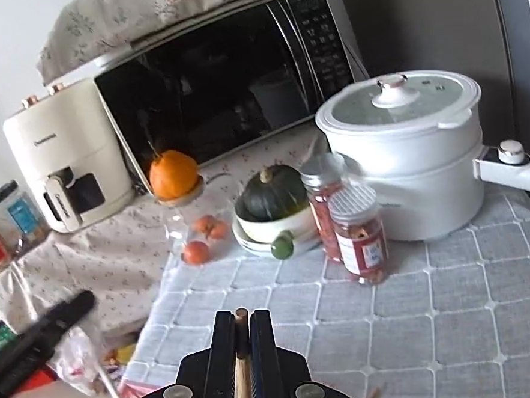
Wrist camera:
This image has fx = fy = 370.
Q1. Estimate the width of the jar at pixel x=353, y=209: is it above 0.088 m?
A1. nope

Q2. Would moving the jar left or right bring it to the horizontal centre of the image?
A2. left

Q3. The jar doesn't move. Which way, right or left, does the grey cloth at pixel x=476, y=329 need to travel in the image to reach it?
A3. left

